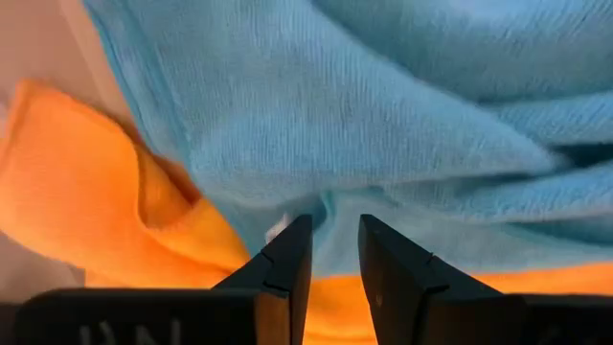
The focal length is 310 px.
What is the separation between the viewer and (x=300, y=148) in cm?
11.3

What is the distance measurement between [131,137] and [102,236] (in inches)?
1.85

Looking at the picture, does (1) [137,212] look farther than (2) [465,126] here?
Yes

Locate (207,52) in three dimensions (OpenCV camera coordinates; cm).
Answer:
(-3.7, -4.5, 11.4)

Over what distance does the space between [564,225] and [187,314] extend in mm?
152

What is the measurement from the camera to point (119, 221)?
0.460 feet

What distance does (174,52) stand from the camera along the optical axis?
117 millimetres

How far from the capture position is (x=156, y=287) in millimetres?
149

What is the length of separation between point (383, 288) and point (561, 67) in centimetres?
9.6

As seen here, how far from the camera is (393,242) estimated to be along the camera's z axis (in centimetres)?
8.0

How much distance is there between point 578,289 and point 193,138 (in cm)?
19.0

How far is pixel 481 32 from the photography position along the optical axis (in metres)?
0.10

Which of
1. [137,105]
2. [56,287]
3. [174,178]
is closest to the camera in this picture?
[137,105]

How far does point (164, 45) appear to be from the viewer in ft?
0.38

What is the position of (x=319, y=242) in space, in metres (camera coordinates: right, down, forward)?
(0.005, 0.030, 0.139)

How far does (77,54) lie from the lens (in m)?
0.13

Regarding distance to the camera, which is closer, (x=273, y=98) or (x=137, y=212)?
(x=273, y=98)

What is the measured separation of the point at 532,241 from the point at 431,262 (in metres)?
0.10

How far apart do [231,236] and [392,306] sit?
9.2cm

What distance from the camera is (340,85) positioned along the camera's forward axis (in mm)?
103

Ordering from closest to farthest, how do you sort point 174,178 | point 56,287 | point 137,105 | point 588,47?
point 588,47
point 137,105
point 174,178
point 56,287

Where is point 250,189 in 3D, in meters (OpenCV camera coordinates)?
(-0.024, 0.006, 0.125)

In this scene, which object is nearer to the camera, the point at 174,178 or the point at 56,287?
the point at 174,178
